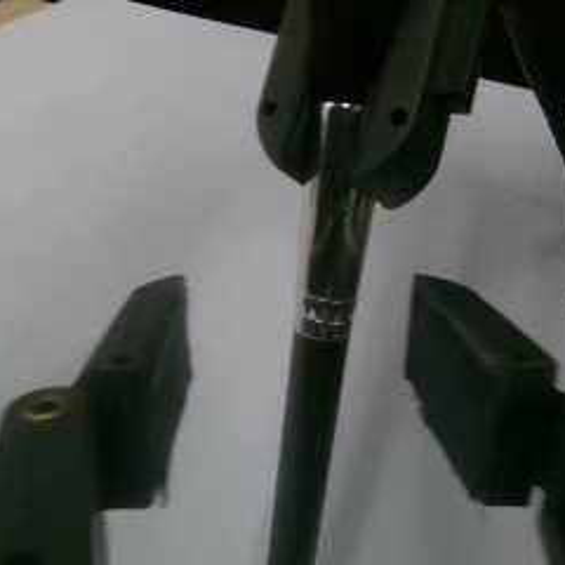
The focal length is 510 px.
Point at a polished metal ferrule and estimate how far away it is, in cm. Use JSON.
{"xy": [342, 205], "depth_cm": 9.3}
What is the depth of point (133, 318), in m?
0.087
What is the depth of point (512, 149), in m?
0.364
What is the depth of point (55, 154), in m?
0.321
